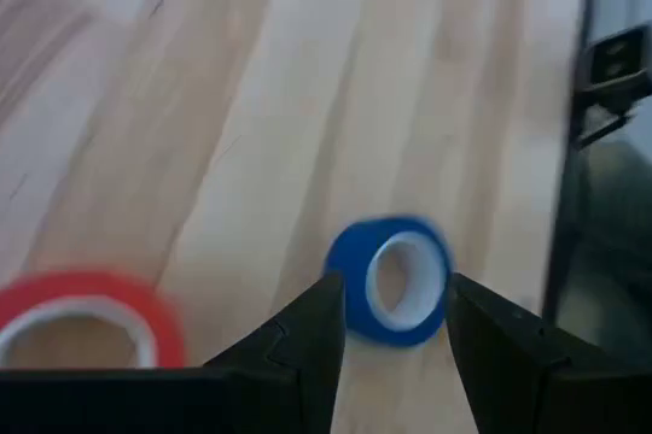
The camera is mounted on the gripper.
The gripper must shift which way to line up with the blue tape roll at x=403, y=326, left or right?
right
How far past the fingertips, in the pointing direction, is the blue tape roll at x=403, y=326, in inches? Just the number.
2.8
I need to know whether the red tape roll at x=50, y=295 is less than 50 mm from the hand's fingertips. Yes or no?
No
